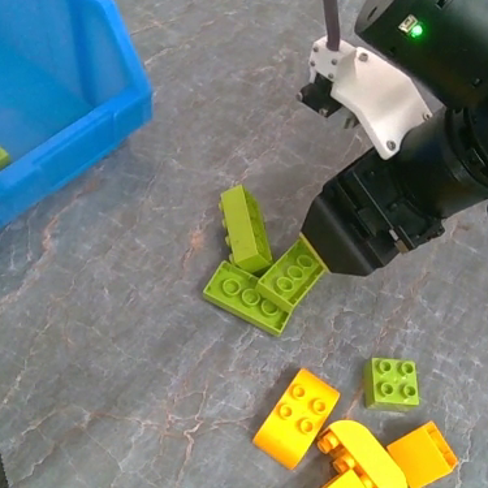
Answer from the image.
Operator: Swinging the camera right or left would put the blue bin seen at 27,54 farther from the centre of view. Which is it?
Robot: right
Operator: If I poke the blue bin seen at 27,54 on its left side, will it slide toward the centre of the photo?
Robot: yes
